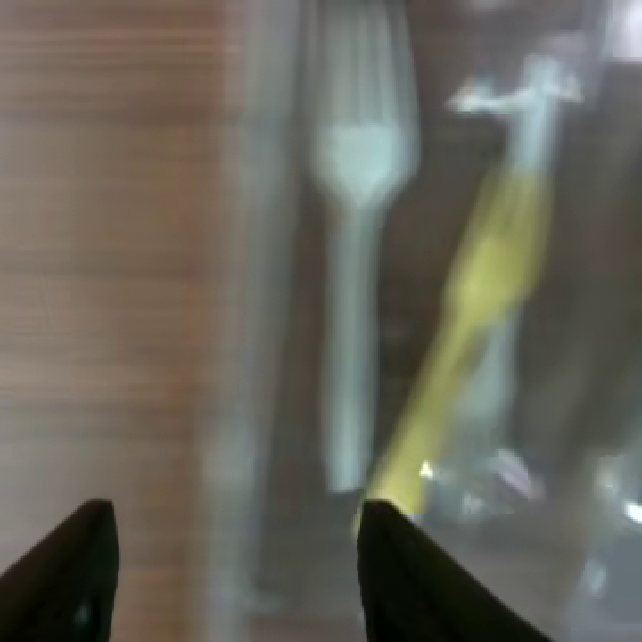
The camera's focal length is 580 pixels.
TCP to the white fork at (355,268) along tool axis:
13.1 centimetres
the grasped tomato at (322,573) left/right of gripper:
not visible
